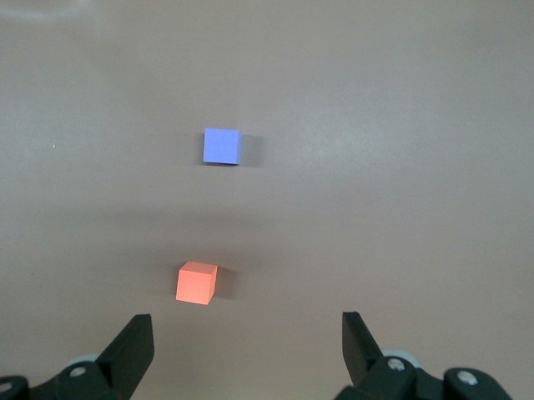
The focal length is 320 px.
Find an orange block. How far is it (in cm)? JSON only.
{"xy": [197, 277], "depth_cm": 60.6}
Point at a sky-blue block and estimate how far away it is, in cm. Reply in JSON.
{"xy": [221, 142], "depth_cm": 57.8}
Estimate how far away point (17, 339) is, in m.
0.70
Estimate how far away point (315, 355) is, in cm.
67.5
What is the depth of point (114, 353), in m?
0.12
